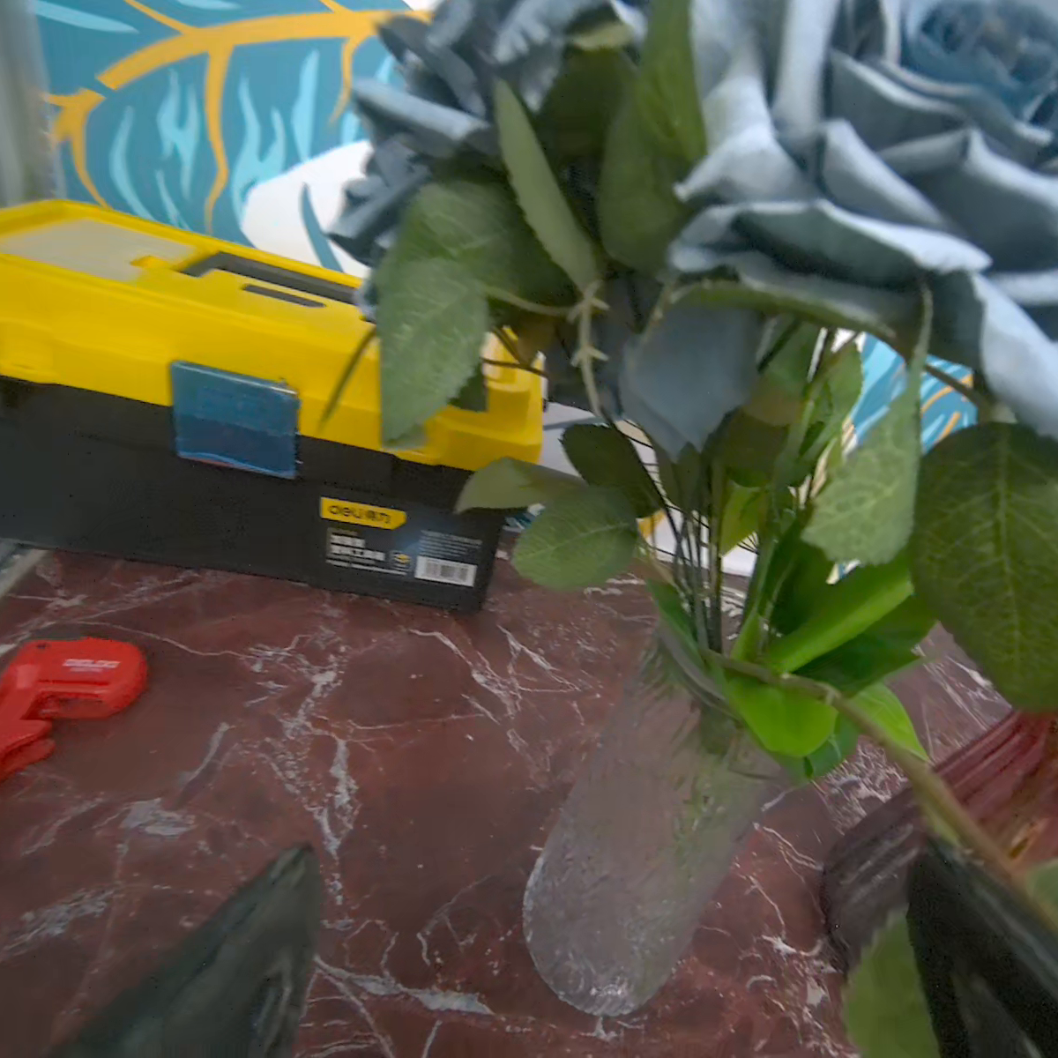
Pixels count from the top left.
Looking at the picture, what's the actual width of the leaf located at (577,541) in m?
0.042

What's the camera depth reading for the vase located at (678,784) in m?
0.223

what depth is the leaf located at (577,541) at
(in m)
0.192

